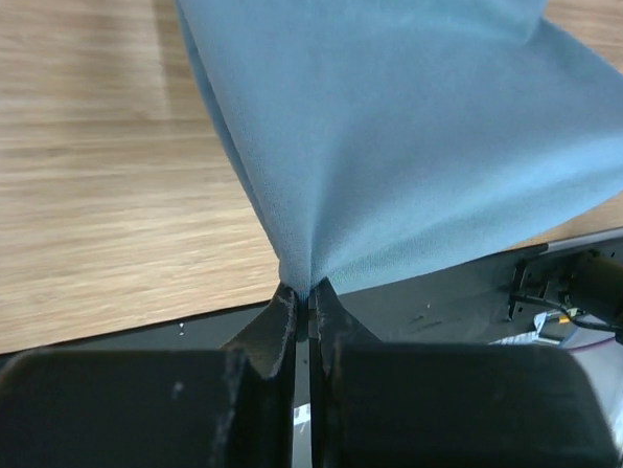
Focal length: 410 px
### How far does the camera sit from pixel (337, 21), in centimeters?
23.1 centimeters

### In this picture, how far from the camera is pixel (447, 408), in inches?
1.2 inches

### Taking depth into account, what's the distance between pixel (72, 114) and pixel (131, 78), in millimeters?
34 millimeters

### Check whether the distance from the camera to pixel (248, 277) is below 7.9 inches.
no

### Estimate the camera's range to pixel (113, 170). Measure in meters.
0.224 meters

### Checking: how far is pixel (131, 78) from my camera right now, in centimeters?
21.1 centimeters

